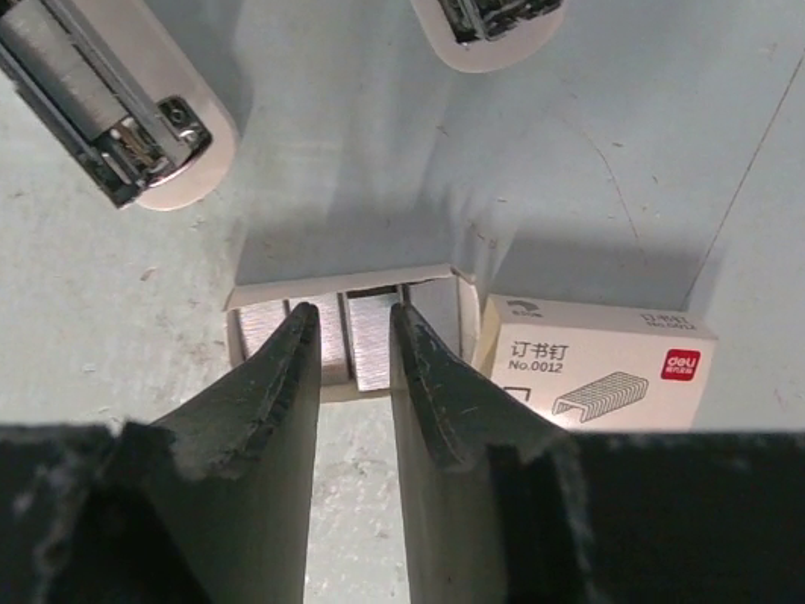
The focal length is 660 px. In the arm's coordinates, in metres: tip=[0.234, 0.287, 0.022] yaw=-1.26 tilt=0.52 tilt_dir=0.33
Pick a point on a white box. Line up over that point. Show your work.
White box: at (607, 368)
Going straight down, the gripper lands at: (353, 301)
Error right in the picture: about 0.061 m
Error up in the picture: about -0.015 m
Picture right, in the arm's axes = (cos(yaw), sin(yaw)) = (cos(-1.26), sin(-1.26)) = (0.306, -0.952)
Picture up, in the arm's axes = (-sin(yaw), cos(yaw)) = (0.952, 0.306)
Move = error right * picture right + error up * picture up = 0.061 * (0.306, -0.952) + (-0.015) * (0.952, 0.306) = (0.004, -0.063) m
Target = tip + move = (0.234, 0.287) + (0.004, -0.063) = (0.238, 0.224) m
Distance to move = sqrt(0.004^2 + (-0.063)^2) = 0.063 m
Lined up before the move (within 0.02 m)? 0.063 >= 0.02, so no
